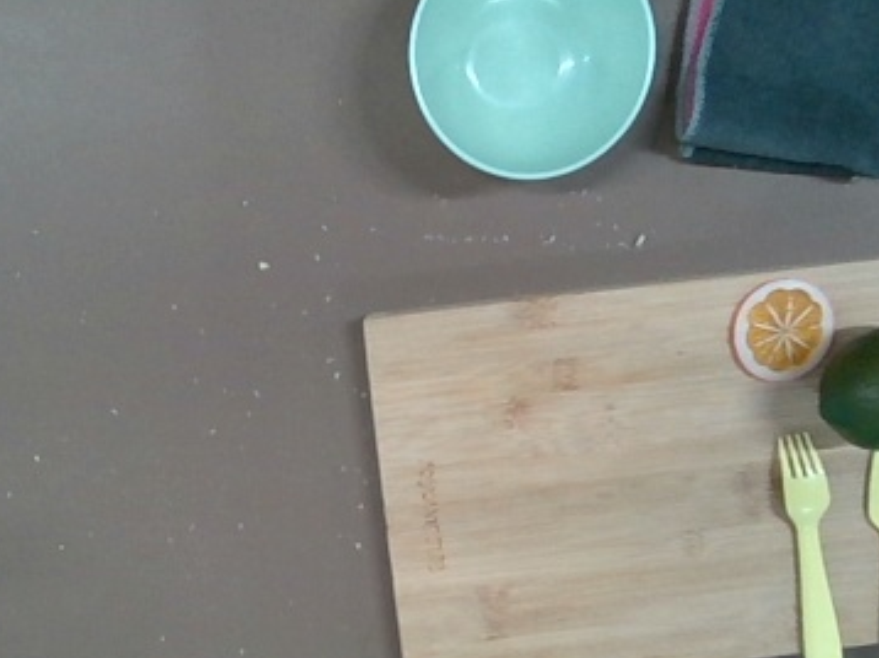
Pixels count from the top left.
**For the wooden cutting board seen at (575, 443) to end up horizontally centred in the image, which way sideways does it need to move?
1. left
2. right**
1. left

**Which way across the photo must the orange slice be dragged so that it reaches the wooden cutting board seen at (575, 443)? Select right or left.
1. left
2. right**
1. left

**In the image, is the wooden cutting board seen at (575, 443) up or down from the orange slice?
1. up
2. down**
2. down

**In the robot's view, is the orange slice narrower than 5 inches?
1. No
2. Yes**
2. Yes

